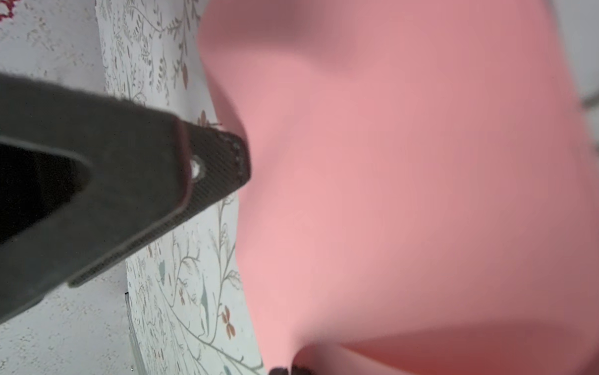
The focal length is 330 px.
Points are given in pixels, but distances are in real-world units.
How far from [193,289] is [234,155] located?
0.378 ft

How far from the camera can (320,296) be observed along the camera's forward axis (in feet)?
0.280

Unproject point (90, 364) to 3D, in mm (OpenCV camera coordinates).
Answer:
(-404, 320, 622)

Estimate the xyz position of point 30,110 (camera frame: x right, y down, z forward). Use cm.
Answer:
(-4.3, -1.1, 5.2)

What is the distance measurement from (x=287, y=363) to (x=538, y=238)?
0.084m

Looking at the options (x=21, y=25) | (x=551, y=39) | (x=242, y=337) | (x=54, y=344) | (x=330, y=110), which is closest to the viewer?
(x=551, y=39)

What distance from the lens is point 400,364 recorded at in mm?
66

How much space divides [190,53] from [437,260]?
0.133 metres

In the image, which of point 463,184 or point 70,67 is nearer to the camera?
point 463,184

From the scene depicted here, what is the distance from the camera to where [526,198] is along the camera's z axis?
4.3 centimetres

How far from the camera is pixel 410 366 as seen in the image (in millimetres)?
64

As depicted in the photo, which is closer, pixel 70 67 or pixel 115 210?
pixel 115 210

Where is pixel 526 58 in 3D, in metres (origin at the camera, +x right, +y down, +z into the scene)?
(0.028, -0.015, 0.042)

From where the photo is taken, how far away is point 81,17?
0.472 metres

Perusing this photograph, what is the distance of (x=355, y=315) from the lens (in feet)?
0.244

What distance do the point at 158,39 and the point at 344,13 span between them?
0.528ft

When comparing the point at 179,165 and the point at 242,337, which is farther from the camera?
the point at 242,337

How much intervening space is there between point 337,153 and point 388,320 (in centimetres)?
3.4

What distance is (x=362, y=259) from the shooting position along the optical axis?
0.231ft

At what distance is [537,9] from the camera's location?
0.132ft

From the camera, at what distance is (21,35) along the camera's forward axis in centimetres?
44.3

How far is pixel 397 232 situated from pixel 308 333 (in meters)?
0.045

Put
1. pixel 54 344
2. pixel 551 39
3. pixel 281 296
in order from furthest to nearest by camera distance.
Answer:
1. pixel 54 344
2. pixel 281 296
3. pixel 551 39
